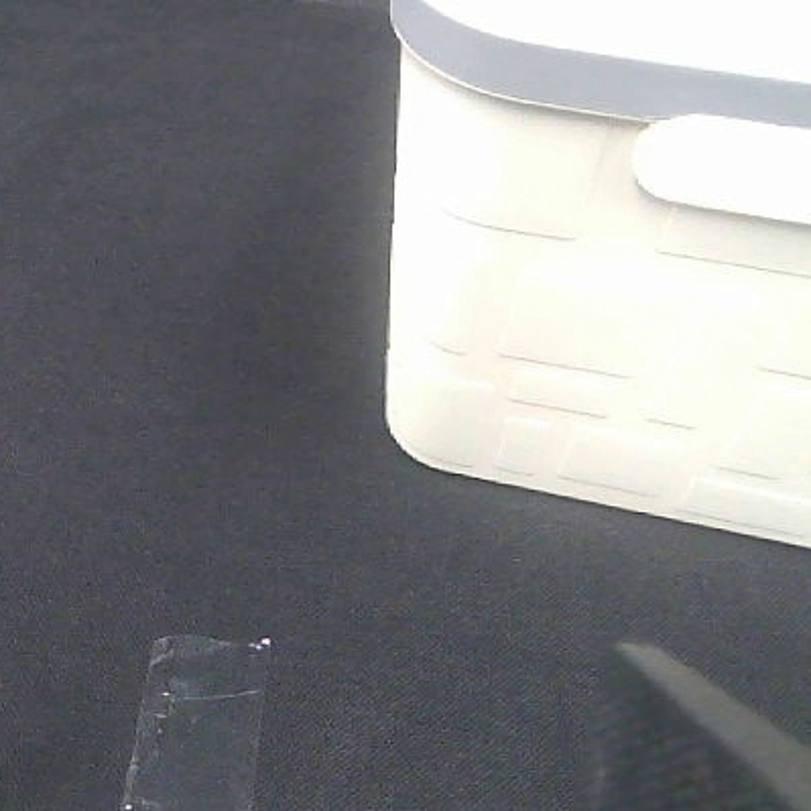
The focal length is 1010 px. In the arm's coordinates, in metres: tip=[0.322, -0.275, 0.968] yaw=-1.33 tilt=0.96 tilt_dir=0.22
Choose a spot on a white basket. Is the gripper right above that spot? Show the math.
White basket: at (629, 389)
Spot straight below the gripper: below the picture
Gap right in the picture ≈ 0.137 m
Gap up in the picture ≈ 0.173 m
Picture right, in the arm's axes = (cos(yaw), sin(yaw)) = (cos(-1.33), sin(-1.33)) = (0.238, -0.971)
Picture up, in the arm's axes = (-sin(yaw), cos(yaw)) = (0.971, 0.238)
Move = gap right × picture right + gap up × picture up = 0.137 × (0.238, -0.971) + 0.173 × (0.971, 0.238) = (0.201, -0.092) m
Target = tip + move = (0.322, -0.275) + (0.201, -0.092) = (0.523, -0.367) m
Distance to move = √(0.201² + (-0.092)²) = 0.221 m
Lined up (within 0.02 m)? 0.221 ≥ 0.02, so no
